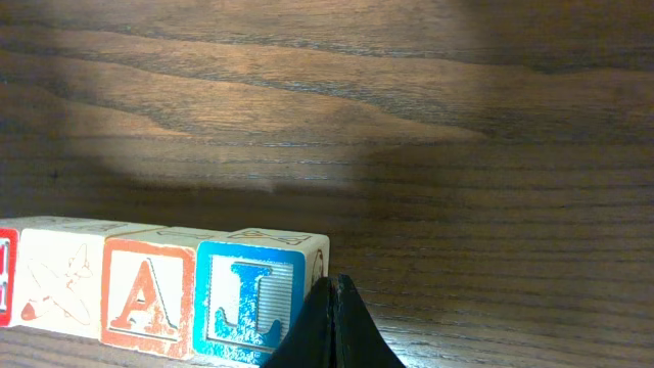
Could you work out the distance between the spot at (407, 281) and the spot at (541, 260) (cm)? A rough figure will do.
4 cm.
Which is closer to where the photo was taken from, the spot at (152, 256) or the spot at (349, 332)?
The spot at (349, 332).
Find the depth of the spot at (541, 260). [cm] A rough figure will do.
10 cm.
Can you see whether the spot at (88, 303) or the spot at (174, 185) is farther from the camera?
The spot at (174, 185).
